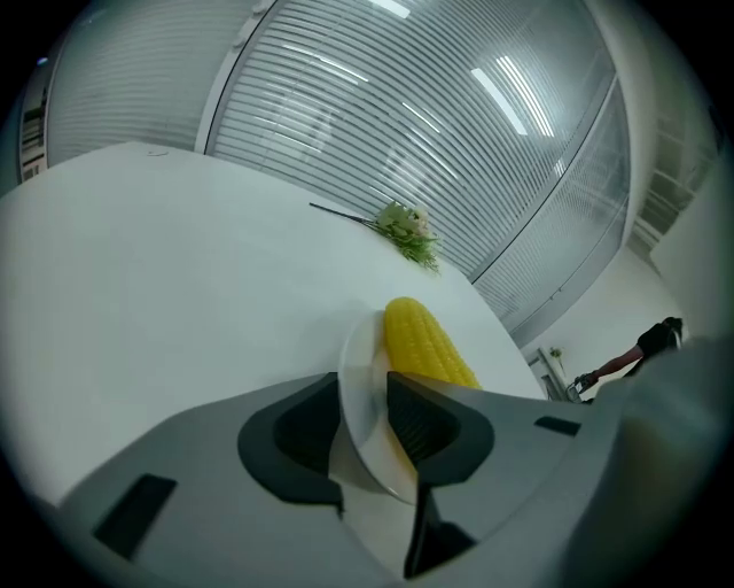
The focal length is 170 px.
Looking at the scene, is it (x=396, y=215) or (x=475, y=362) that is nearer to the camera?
(x=475, y=362)

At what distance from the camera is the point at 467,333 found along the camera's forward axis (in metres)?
0.281

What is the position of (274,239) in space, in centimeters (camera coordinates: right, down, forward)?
(-11.0, -6.4, 18.6)

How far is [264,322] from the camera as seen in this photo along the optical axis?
0.380 ft

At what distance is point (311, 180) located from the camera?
0.392 meters

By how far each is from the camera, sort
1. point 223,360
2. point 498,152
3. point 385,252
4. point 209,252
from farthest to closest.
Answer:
point 498,152 → point 385,252 → point 209,252 → point 223,360

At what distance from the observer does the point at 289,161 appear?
1.138ft

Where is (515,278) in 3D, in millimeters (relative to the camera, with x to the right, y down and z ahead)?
(841, -83, 807)

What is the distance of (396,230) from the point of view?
382 mm

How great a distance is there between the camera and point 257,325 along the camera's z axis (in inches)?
4.36

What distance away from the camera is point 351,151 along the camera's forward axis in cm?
35.9

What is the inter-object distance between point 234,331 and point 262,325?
2.0 cm

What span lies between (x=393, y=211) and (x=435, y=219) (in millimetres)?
240

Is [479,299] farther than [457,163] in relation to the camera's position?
Yes

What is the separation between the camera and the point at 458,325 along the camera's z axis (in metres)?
0.282

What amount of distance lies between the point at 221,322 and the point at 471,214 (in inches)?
27.54

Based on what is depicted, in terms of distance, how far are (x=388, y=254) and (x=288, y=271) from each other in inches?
8.34

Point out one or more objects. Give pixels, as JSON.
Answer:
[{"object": "plate", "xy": [357, 357]}]
